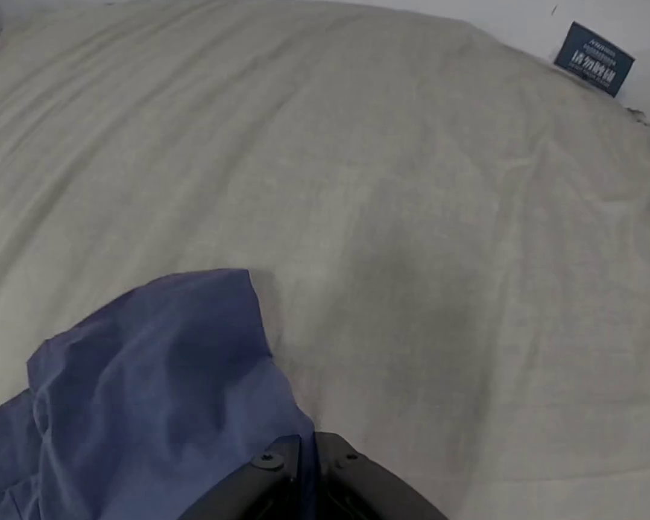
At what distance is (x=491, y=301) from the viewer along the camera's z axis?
226mm

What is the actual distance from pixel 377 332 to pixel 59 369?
0.646ft

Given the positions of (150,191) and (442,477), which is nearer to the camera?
(442,477)

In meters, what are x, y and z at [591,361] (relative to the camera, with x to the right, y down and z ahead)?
(0.206, 0.073, 0.204)

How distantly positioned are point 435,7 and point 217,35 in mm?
453

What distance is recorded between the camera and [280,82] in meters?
0.350

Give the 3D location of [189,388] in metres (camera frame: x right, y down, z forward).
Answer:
(-0.069, 0.065, 0.157)

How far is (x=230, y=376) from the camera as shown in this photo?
0.556 feet

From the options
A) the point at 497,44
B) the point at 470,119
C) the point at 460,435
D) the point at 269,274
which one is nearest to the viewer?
the point at 460,435

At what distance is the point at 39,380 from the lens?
0.155 metres

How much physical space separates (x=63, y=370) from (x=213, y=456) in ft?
0.339

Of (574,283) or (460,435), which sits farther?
(574,283)

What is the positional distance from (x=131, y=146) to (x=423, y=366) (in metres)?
0.310

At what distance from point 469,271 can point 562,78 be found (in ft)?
1.836

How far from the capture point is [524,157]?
0.319 m

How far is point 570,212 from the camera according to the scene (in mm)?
282

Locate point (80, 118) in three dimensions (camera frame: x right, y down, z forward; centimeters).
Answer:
(-27.6, -16.8, 30.7)

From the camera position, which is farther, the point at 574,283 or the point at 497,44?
the point at 497,44

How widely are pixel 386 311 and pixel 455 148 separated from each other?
0.193m

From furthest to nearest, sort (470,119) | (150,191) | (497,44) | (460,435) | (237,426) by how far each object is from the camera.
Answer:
(497,44), (470,119), (150,191), (460,435), (237,426)

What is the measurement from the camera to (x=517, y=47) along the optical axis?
1.883 ft

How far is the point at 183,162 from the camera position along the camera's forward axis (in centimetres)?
27.3

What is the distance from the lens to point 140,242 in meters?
0.228
